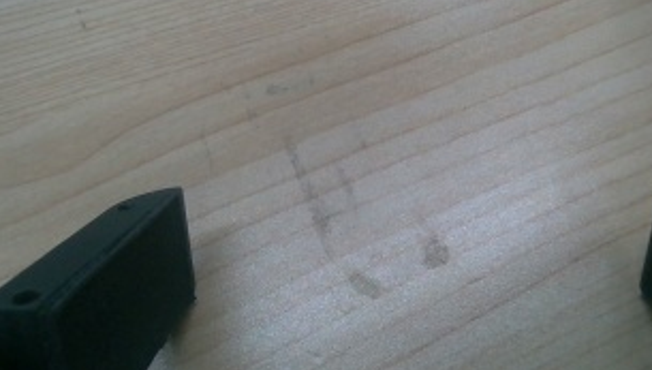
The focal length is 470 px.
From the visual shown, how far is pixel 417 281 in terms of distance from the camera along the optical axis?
10.2 cm

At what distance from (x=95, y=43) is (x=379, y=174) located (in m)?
0.089

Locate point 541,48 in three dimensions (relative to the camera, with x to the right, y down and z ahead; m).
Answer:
(0.061, -0.038, 0.124)

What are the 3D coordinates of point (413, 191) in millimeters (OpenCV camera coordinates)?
(21, 2, 111)

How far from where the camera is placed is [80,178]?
0.392 feet

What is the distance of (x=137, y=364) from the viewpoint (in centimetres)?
7.3

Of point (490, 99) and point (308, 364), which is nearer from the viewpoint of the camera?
point (308, 364)

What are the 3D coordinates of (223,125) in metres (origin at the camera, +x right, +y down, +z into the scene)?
(-0.026, -0.016, 0.122)

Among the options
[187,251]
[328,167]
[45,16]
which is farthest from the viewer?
[45,16]

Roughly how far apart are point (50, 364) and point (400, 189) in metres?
0.076

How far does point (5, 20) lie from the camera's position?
0.142m

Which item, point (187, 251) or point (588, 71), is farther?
point (588, 71)

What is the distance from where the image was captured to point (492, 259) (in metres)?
0.103

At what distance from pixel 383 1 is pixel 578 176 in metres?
0.074

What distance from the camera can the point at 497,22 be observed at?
129mm

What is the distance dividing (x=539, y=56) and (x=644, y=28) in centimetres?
3.4

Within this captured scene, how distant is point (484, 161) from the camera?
0.368 ft

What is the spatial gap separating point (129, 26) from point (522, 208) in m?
0.119

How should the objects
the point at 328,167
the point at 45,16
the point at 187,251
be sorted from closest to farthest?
the point at 187,251
the point at 328,167
the point at 45,16

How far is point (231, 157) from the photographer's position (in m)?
0.119

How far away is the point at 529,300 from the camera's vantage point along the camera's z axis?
9.8 centimetres

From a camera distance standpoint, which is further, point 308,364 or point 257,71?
point 257,71

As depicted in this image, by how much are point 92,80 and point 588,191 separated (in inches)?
5.20
